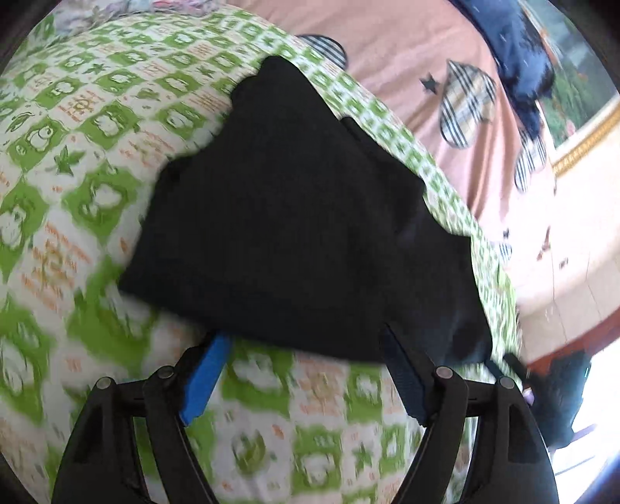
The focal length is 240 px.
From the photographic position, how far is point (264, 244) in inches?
5.13

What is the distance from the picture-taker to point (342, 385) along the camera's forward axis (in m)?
0.133

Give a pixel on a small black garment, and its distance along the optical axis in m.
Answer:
(295, 217), 0.148 m

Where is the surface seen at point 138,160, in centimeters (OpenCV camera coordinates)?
(-10.4, -6.2, 11.3)

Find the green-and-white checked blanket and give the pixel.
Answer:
(78,116)

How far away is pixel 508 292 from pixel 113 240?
1031 millimetres

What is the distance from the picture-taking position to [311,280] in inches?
5.54

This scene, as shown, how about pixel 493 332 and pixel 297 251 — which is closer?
pixel 297 251

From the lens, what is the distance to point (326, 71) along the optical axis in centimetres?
32.8

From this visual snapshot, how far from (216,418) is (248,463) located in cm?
2.8

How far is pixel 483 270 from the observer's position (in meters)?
0.509

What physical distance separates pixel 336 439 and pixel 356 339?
6.7cm

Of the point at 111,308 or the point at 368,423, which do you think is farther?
the point at 368,423

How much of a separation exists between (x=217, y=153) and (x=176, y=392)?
0.132 metres

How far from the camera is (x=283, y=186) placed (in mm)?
151

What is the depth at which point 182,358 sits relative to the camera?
76 millimetres

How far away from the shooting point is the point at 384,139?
39.7cm

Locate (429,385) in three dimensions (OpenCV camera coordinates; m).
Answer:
(0.042, 0.042, 0.065)

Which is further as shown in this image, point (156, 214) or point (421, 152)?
point (421, 152)
